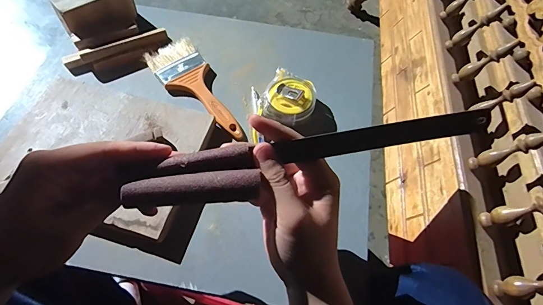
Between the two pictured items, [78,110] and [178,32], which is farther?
[178,32]

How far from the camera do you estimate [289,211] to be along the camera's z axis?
0.845 feet

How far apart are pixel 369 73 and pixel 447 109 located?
0.312m

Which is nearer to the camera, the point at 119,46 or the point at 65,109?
the point at 65,109

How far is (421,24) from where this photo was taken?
0.877 meters

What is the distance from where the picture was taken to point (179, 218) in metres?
0.369

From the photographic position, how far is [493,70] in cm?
72.1

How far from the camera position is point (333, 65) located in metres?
0.494

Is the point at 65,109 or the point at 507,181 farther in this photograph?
the point at 507,181

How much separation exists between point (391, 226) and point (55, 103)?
0.633 meters

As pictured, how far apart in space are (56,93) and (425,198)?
25.08 inches

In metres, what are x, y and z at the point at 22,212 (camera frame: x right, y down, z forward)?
(-0.172, 0.042, 0.234)

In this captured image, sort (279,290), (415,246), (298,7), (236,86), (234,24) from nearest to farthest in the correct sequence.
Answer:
(279,290) → (236,86) → (234,24) → (415,246) → (298,7)

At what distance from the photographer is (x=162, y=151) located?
261mm

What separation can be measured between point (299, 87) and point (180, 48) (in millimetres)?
189

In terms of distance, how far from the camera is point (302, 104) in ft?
1.385

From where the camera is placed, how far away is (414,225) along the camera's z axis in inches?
25.90

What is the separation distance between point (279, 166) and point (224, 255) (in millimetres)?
139

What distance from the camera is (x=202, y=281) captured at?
0.337 m

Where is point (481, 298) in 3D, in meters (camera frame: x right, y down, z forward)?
(0.215, 0.150, 0.348)

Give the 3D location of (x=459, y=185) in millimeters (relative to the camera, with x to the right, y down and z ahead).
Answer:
(335, 58, 604)

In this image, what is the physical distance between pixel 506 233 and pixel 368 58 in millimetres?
477

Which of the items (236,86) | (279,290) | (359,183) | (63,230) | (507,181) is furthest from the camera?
(507,181)
